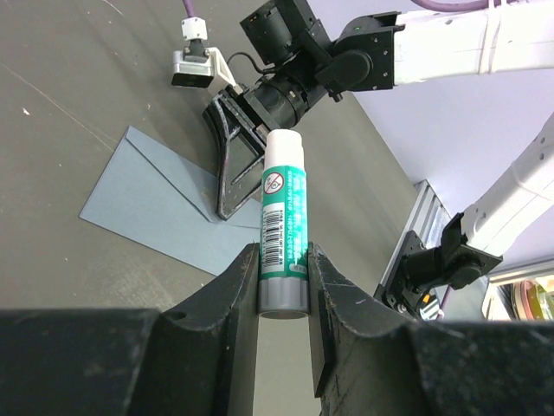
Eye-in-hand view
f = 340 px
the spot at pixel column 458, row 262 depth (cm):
48.2
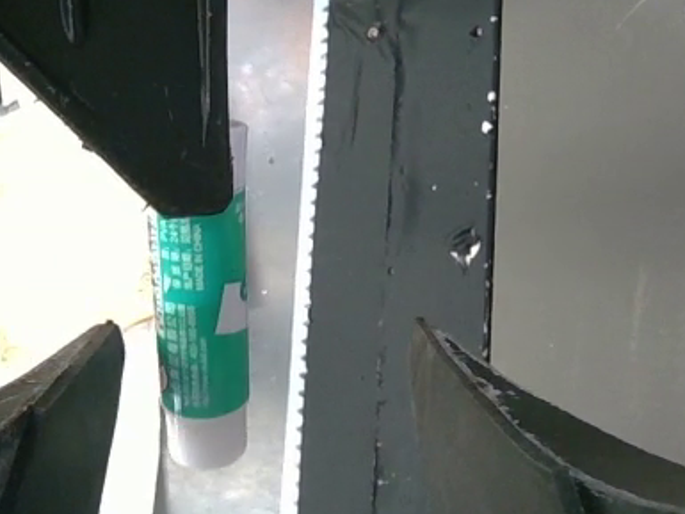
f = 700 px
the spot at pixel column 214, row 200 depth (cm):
11.9
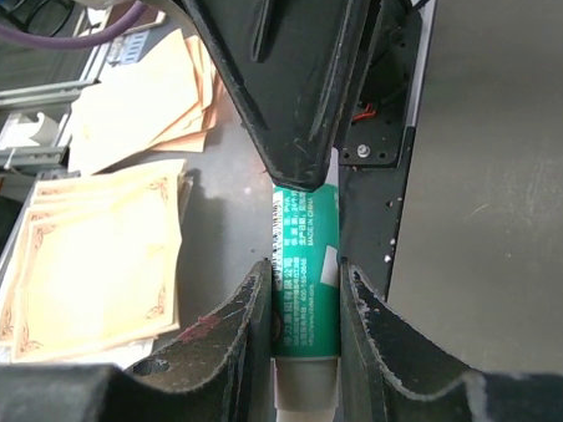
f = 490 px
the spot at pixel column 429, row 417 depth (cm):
3.1
